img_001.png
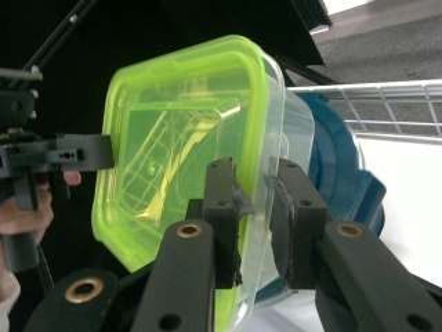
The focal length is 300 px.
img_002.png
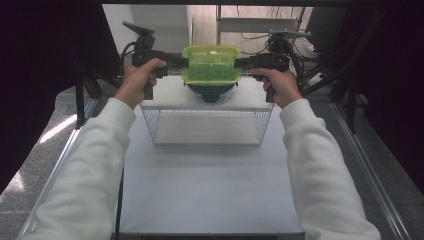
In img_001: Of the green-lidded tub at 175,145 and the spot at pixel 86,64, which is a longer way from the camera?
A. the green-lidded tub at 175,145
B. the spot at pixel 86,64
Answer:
B. the spot at pixel 86,64
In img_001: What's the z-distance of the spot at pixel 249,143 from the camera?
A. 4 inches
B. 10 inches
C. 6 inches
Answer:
A. 4 inches
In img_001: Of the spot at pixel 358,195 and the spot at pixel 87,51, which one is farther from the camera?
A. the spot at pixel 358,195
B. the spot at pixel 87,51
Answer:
B. the spot at pixel 87,51
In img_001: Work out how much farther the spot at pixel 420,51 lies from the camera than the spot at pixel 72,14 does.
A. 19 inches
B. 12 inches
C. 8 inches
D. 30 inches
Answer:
B. 12 inches
